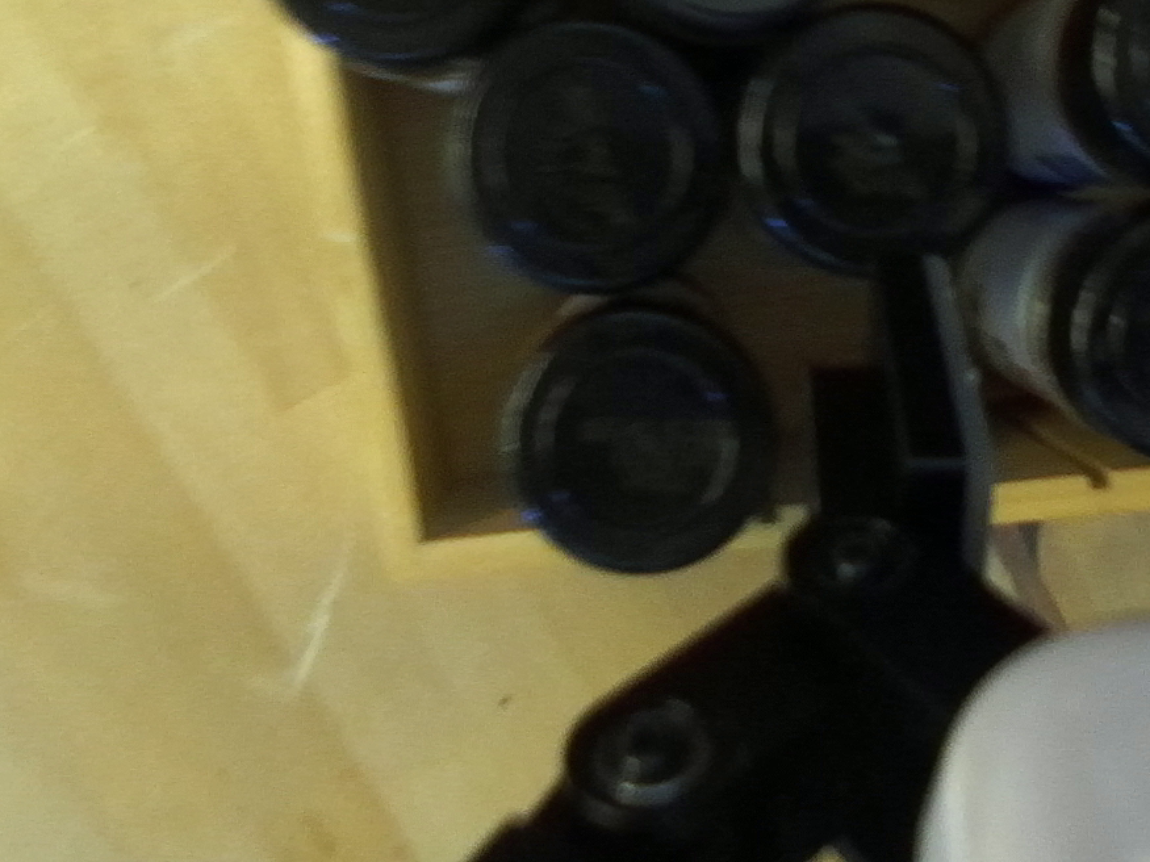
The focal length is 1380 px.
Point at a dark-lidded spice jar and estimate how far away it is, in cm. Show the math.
Position in the image: (873, 105)
Endpoints: (740, 169), (997, 105)
Span in the image = √((997 - 740)² + (169 - 105)²) = 265 px
Real span ≈ 4.2 cm
Depth = focal length × real span / span in the image = 1380 × 4.2 / 265 = 21.9 cm
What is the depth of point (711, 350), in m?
0.218
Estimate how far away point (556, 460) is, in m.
0.216
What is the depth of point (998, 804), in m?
0.081
